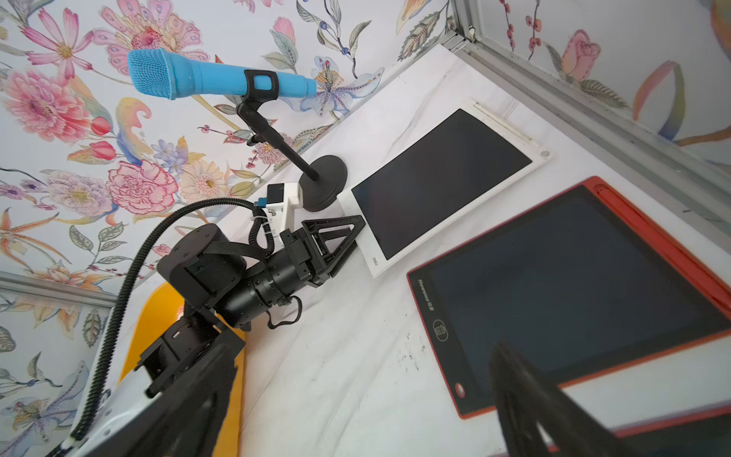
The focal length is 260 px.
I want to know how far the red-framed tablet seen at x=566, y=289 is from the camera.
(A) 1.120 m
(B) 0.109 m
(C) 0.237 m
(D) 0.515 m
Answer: C
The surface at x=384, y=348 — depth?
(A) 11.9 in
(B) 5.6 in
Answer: A
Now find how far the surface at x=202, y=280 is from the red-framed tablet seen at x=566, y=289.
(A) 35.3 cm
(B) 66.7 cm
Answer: A
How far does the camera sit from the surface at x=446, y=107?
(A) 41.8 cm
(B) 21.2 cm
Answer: A
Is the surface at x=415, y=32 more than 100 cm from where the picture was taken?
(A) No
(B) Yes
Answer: A
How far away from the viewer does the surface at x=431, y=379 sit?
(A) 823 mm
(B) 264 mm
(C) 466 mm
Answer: B
